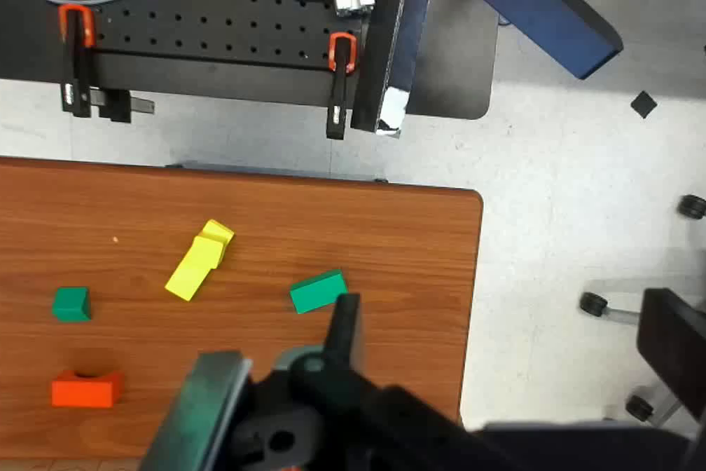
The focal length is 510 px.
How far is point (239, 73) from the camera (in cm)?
54.7
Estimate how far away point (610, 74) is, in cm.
131.5
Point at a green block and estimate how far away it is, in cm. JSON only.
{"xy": [314, 293], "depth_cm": 56.1}
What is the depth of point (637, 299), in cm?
146.1
